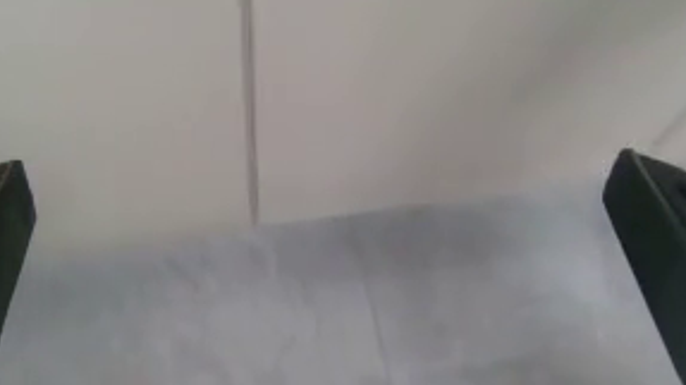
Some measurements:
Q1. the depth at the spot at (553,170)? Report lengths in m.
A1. Close to 0.788 meters.

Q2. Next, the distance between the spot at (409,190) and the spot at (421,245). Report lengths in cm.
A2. 16.9 centimeters or so.

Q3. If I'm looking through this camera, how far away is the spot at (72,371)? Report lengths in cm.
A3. About 80.1 centimeters from the camera.

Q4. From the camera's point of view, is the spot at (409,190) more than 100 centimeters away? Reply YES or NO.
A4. NO.

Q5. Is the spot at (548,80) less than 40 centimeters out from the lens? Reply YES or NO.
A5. NO.

